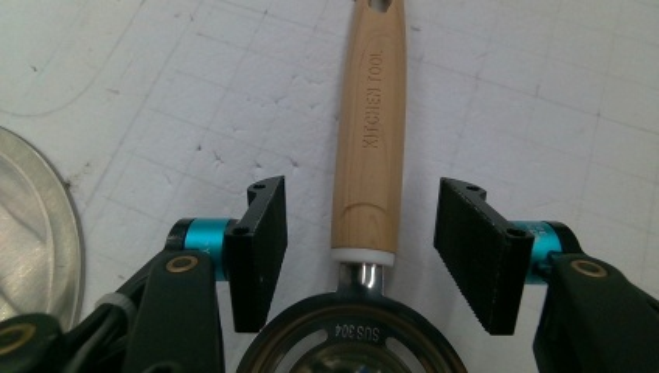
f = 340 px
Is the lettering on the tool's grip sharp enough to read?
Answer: Yes, the lettering is clear enough to read.
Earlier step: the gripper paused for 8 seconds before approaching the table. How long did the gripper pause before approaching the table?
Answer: 8 seconds
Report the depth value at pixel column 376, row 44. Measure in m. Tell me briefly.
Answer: Estimated at 0.124 m.
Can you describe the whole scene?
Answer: A kitchen tool with a wood-look handle and a round metal end lies on a white surface marked with faint grid lines. The two black fingers of a gripper are open on either side of it. Part of a round, shiny metallic object is visible at the left edge.
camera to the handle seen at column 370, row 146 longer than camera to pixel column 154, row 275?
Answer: Yep.
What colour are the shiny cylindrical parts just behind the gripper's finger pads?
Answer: Bright blue
